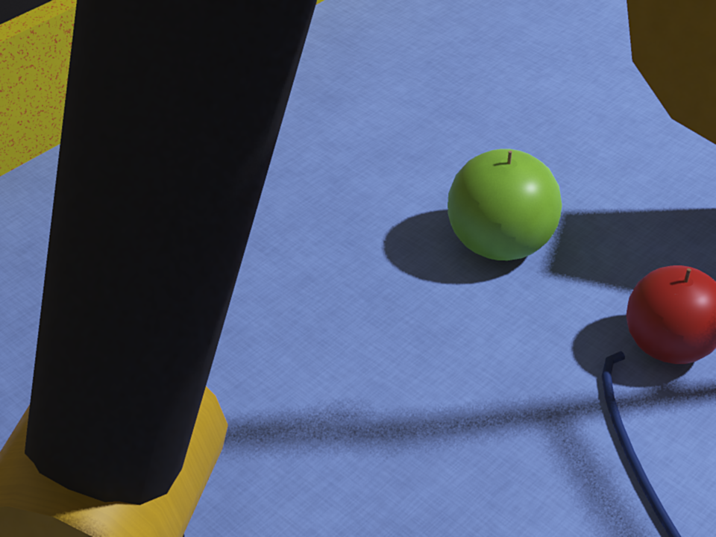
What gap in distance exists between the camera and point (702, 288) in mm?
770

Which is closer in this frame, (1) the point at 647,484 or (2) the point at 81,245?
(2) the point at 81,245

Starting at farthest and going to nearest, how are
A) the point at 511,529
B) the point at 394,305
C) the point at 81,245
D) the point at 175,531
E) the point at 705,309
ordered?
the point at 394,305 > the point at 705,309 > the point at 511,529 > the point at 175,531 > the point at 81,245

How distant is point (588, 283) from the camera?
0.858 metres

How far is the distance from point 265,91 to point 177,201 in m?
0.044

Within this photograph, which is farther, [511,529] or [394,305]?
[394,305]

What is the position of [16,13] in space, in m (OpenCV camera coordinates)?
(-0.742, -0.553, 2.638)

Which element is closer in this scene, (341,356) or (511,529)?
(511,529)

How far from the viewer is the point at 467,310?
838 millimetres

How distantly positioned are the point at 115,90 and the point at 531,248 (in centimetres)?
54.5

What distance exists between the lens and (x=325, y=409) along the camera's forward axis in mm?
772

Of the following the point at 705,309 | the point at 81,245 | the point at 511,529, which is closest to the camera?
the point at 81,245

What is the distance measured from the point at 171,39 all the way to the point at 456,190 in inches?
21.38

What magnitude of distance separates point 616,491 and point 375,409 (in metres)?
0.157

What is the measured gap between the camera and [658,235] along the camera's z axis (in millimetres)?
896

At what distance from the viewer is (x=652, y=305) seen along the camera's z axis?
0.771 meters

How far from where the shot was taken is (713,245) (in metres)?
0.888

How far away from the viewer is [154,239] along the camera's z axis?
1.215 ft

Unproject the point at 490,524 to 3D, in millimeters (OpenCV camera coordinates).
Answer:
(77, 149, 708)

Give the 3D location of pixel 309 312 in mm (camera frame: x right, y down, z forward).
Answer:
(-34, 30, 836)

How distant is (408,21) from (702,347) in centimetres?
47.2

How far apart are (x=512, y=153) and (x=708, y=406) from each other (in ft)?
0.712

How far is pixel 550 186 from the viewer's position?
83.8 centimetres
